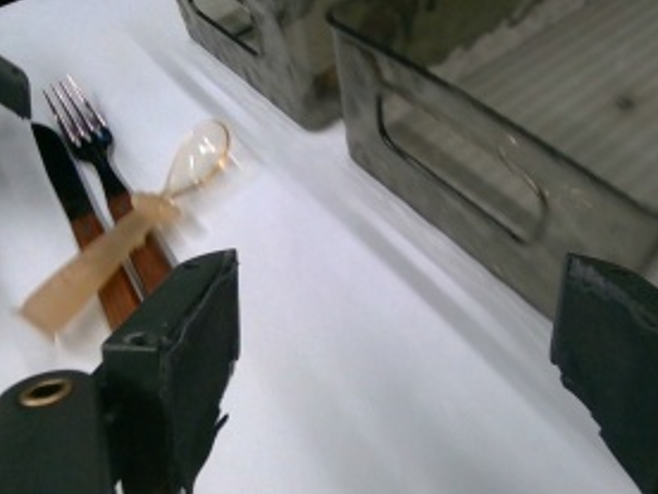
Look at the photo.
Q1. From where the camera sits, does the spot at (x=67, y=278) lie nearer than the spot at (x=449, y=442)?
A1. Nope

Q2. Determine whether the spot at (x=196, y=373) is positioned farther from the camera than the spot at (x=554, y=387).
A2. Nope

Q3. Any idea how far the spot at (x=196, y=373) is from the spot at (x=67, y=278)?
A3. 16.2 centimeters

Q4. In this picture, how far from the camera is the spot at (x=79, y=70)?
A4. 35.2 centimeters

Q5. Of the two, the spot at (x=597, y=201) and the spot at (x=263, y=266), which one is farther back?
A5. The spot at (x=263, y=266)

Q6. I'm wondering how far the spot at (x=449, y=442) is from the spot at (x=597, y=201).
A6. 9.2 centimeters

